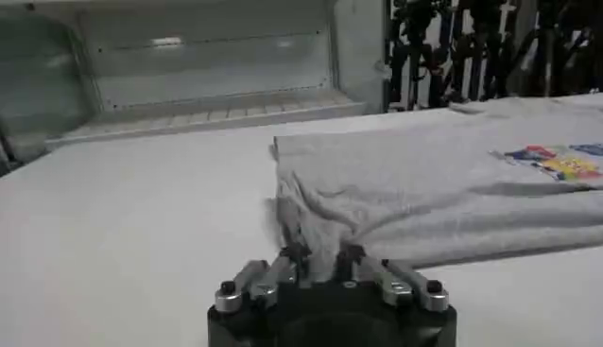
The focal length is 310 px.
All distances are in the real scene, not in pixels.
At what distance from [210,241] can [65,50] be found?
1186 mm

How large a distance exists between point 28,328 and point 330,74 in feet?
3.90

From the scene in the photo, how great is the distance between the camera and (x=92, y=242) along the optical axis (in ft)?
0.83

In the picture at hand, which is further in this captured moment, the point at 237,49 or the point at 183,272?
the point at 237,49

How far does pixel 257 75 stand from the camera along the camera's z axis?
1233 mm

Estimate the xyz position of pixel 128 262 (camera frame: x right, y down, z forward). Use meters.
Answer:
(-0.128, 0.065, 0.227)

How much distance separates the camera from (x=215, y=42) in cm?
116.3

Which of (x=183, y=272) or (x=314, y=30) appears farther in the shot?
(x=314, y=30)

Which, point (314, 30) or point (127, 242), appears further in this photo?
point (314, 30)

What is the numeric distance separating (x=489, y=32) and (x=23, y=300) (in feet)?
4.49

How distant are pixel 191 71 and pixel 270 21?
1.159 feet

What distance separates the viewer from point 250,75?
1229 mm

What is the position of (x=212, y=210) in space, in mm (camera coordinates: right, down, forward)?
(-82, 34, 287)

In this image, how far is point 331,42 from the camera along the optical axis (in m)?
1.19

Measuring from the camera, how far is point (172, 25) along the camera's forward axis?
3.664 feet

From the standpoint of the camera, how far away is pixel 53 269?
225mm

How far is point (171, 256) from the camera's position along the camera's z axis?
229mm
